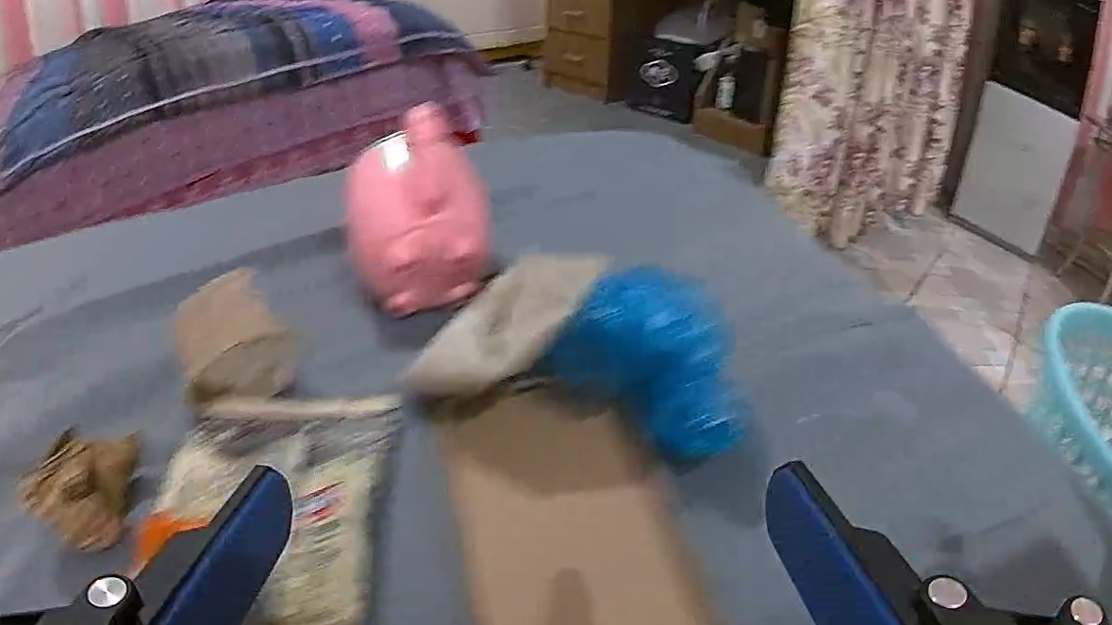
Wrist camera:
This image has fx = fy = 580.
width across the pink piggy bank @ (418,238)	0.074 m
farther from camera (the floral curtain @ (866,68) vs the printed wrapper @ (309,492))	The floral curtain
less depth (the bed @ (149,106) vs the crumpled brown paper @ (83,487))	The crumpled brown paper
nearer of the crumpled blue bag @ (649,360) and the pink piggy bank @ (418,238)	The crumpled blue bag
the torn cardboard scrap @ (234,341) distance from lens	0.221 m
